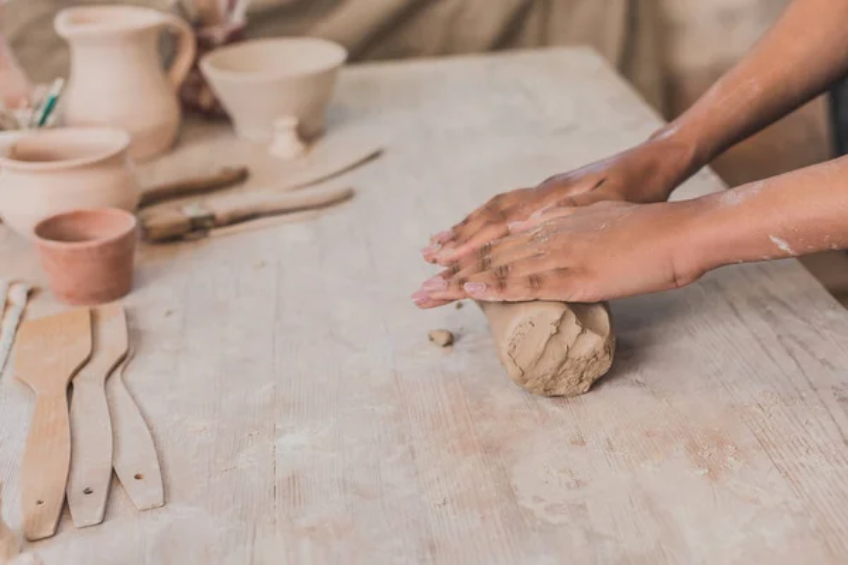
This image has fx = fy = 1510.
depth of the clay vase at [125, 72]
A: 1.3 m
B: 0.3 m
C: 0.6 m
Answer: A
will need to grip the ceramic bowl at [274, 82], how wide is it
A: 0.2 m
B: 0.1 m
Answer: B
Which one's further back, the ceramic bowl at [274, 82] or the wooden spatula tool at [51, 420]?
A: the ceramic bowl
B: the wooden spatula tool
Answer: A
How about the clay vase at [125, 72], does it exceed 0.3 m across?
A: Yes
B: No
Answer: B
